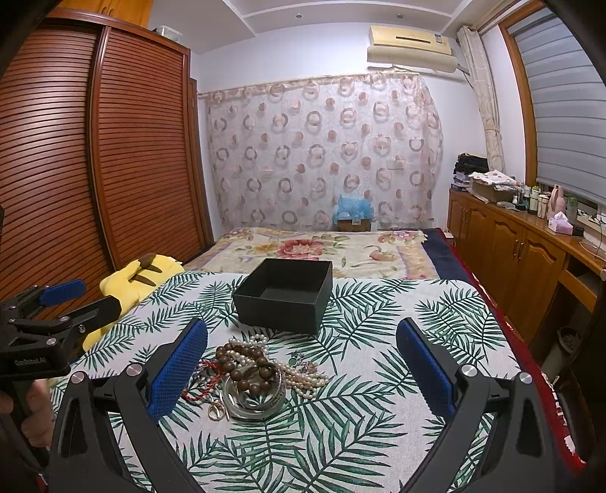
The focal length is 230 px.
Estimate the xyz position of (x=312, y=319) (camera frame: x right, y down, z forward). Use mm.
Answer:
(15, 86, 308)

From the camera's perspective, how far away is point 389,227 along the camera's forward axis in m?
2.156

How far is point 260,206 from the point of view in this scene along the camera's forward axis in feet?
7.605

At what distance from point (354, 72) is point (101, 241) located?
2.328 metres

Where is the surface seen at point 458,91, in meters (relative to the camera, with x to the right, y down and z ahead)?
(1.543, -1.613, 1.471)

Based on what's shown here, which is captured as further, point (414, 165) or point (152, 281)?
point (414, 165)

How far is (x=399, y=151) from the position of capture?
6.128 ft

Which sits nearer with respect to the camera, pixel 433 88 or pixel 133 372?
pixel 133 372

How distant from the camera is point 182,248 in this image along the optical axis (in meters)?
1.256

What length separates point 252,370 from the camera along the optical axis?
0.246 metres

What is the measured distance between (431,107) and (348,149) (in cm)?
96.1

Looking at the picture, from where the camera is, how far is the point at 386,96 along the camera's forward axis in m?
1.687

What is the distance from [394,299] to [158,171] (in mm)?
1237

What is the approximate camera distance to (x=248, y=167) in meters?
2.172

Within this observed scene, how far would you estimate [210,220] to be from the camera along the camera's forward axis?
2.363 metres

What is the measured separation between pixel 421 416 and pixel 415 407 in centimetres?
1.4

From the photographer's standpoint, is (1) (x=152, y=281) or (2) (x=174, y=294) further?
(1) (x=152, y=281)
